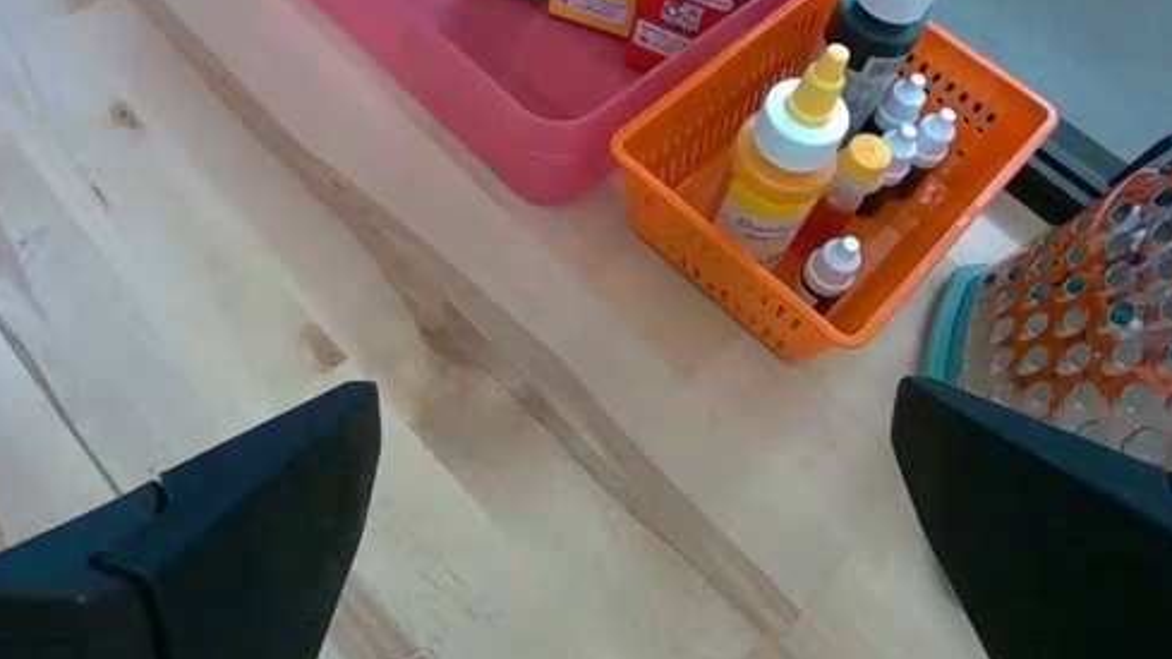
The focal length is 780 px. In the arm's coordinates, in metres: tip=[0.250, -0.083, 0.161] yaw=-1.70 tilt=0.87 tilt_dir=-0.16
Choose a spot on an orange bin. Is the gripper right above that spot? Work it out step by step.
Orange bin: at (768, 317)
Spot straight below the gripper: (592, 597)
Offset right in the picture ~ 0.062 m
Offset up in the picture ~ 0.095 m
Picture right, in the arm's axes = (cos(yaw), sin(yaw)) = (cos(-1.70), sin(-1.70)) = (-0.129, -0.992)
Picture up, in the arm's axes = (-sin(yaw), cos(yaw)) = (0.992, -0.129)
Move = offset right * picture right + offset up * picture up = 0.062 * (-0.129, -0.992) + 0.095 * (0.992, -0.129) = (0.086, -0.074) m
Goal = tip + move = (0.250, -0.083) + (0.086, -0.074) = (0.336, -0.157) m
Length of the move = sqrt(0.086**2 + (-0.074)**2) = 0.113 m
Lined up (within 0.02 m)? 0.113 >= 0.02, so no
